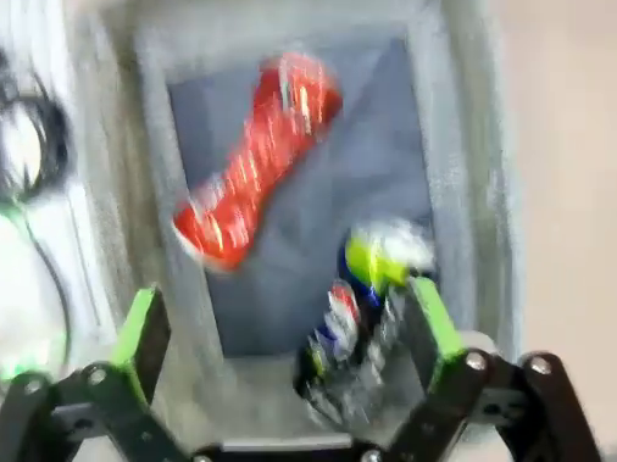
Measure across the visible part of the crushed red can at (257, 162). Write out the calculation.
Physical size ≈ 14.6 cm
Edges: (201, 261), (316, 60)
Apparent size = sqrt((316 - 201)^2 + (261 - 60)^2) = 232 px
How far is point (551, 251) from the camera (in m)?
0.276
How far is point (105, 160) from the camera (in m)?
0.237
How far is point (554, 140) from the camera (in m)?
0.270
